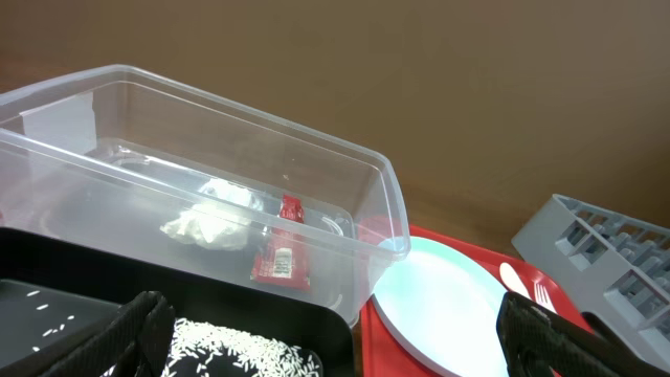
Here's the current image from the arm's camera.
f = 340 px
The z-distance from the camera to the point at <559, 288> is 17.8 in.
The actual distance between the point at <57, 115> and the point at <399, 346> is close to 14.1 in.
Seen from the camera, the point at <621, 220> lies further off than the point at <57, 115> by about 10.8 in.
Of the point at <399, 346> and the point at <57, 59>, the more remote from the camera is the point at <57, 59>.
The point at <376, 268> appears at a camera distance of 10.0 in.
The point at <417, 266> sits 16.1 in from the camera.
